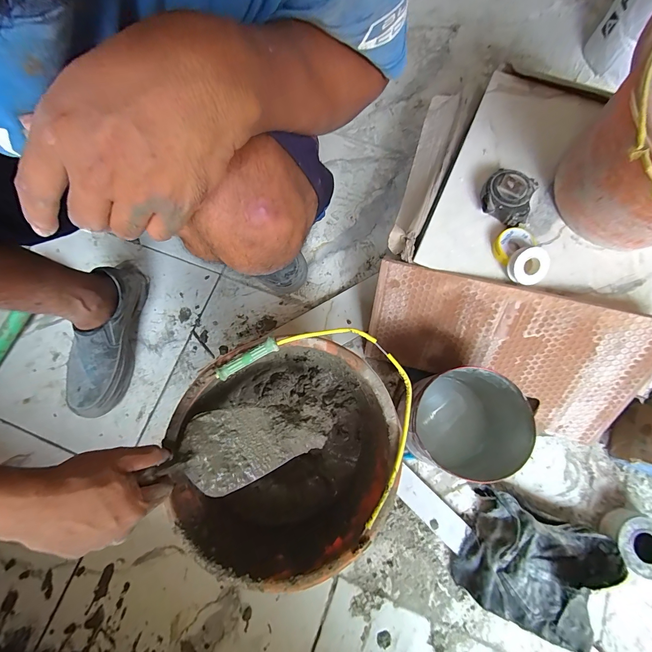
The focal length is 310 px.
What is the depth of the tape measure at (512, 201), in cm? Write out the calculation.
Opposite edges: (523, 173), (505, 227)
Physical span ≈ 8.5 cm
Span in pixels = √((523 − 505)² + (227 − 173)²) = 57 px
Depth = focal length × physical span ÷ span in pixels = 310 × 8.5 ÷ 57 = 46.2 cm
